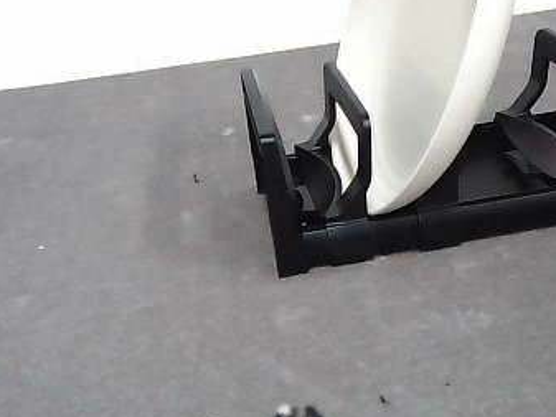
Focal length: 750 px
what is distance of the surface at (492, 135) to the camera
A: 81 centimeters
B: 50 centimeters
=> B: 50 centimeters
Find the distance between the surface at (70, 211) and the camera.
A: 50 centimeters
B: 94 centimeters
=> A: 50 centimeters
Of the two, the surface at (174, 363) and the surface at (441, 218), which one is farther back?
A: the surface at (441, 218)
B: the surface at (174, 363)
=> A: the surface at (441, 218)
